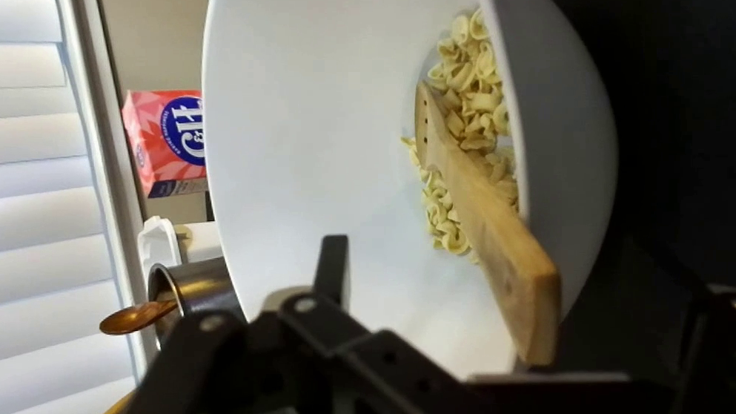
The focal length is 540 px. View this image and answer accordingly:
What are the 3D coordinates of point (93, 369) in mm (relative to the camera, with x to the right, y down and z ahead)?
(-425, 253, 860)

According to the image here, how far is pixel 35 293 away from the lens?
0.84 metres

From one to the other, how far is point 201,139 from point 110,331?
0.22 metres

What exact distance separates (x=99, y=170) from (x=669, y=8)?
2.805ft

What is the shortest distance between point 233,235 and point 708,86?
11.69 inches

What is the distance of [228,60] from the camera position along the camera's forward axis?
36.1 centimetres

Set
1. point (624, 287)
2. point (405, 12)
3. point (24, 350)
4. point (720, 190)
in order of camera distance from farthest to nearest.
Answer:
point (24, 350) → point (405, 12) → point (720, 190) → point (624, 287)

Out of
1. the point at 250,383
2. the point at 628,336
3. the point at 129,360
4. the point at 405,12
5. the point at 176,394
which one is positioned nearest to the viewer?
the point at 176,394

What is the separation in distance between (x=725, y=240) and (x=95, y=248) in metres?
0.88

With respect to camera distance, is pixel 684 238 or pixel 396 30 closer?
pixel 684 238

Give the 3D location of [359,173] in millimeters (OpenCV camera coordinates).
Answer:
(-6, -25, 410)

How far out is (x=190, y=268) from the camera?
554mm

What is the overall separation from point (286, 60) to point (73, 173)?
67.7cm

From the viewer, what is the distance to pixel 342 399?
0.10 meters

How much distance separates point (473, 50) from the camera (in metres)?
0.36

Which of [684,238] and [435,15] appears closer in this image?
[684,238]

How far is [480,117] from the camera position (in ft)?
1.18

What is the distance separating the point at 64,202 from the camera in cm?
88.4

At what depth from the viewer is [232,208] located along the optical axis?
38.3 centimetres

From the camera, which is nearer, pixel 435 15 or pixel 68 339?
pixel 435 15

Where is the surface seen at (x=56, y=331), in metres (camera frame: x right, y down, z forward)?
(-0.472, 0.189, 0.844)

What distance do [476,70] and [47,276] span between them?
0.78 meters

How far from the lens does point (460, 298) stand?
375 mm
